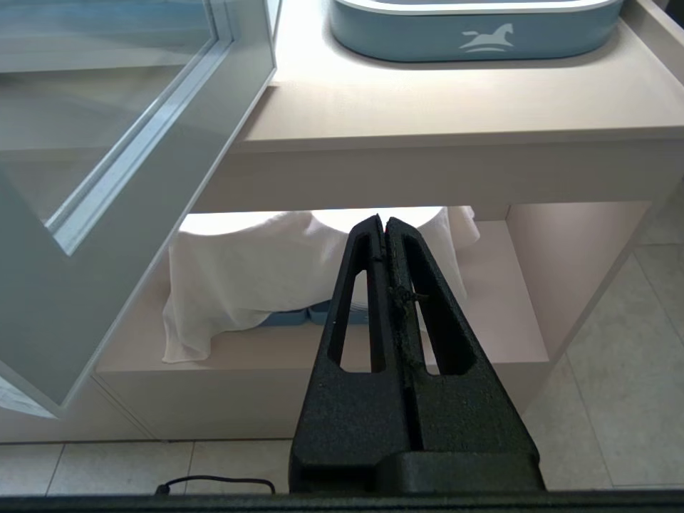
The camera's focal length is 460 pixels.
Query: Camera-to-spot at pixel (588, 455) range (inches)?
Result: 43.3 inches.
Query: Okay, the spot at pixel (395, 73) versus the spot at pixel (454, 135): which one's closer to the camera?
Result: The spot at pixel (454, 135).
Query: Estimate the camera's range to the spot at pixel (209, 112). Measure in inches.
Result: 14.9 inches.
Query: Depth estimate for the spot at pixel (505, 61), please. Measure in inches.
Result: 20.1 inches.
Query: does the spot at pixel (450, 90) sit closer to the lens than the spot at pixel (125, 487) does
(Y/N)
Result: Y.
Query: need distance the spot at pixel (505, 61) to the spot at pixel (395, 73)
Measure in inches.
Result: 4.9 inches.
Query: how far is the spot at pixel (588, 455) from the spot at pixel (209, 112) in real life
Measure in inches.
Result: 46.2 inches.
